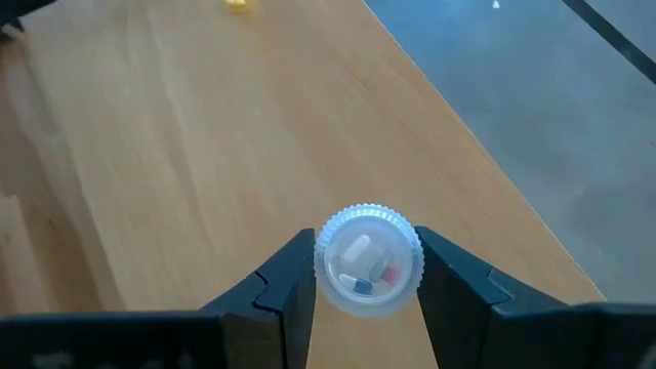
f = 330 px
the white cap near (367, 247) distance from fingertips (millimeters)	17
